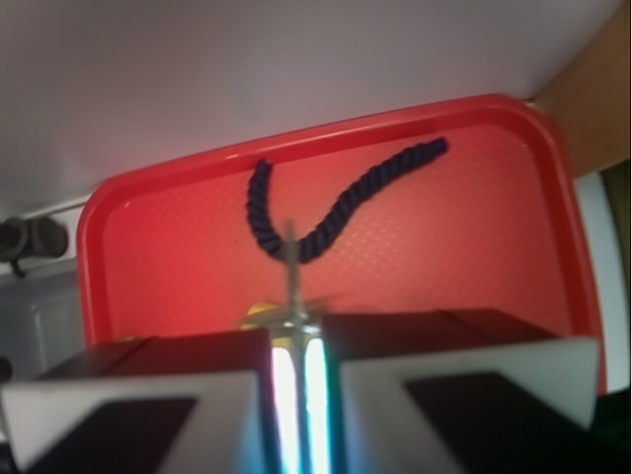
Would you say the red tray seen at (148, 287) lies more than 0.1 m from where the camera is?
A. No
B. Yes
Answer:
B
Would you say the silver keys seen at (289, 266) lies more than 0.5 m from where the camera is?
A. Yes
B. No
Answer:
B
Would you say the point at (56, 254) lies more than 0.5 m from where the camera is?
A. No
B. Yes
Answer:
A
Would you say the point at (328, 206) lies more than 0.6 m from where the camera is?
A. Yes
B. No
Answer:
B
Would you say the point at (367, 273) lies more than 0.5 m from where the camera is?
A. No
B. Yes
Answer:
A
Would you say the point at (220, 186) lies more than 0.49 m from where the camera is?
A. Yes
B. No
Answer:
B
